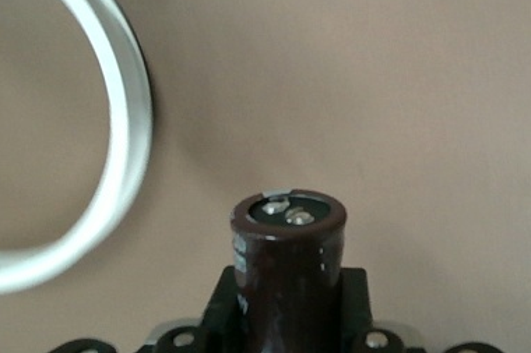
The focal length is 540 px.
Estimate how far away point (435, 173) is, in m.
0.235
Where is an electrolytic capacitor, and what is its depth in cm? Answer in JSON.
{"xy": [287, 232], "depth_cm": 12.9}
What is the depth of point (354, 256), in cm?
24.5
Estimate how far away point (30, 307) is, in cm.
26.9
